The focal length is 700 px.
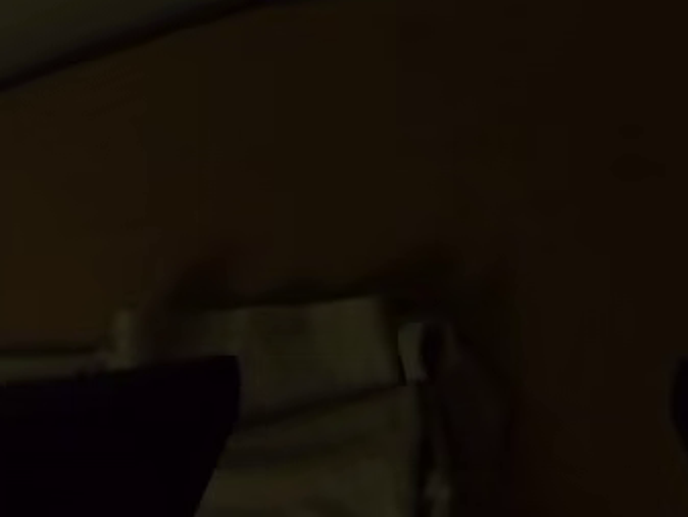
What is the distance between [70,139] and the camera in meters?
0.449

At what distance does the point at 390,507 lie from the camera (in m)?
0.321

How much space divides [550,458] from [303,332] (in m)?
0.139

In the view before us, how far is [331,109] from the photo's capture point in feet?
1.266

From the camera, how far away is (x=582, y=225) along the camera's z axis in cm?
32.8

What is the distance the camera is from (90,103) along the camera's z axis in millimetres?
449

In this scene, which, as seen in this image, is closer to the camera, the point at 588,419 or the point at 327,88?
the point at 588,419

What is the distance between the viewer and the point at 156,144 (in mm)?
421

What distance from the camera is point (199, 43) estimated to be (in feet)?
1.407

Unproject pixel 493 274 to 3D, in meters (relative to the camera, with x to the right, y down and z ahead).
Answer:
(0.072, 0.008, 0.338)

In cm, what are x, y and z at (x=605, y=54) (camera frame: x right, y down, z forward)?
(13.6, -10.8, 34.1)

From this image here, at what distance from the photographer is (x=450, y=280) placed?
344 millimetres

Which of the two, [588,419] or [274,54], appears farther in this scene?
[274,54]

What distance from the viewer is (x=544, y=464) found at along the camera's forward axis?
312 mm

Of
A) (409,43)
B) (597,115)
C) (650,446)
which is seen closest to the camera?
(650,446)

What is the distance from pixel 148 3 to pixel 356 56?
165mm

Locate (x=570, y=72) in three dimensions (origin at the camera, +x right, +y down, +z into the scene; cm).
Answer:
(11.7, -9.7, 34.5)

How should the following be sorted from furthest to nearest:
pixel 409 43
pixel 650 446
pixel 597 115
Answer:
pixel 409 43 > pixel 597 115 > pixel 650 446

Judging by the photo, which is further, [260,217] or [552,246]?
[260,217]

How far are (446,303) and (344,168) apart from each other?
92 millimetres

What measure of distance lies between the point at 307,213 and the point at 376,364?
0.091 meters

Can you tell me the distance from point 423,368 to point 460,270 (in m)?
0.052

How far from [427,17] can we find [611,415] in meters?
0.237
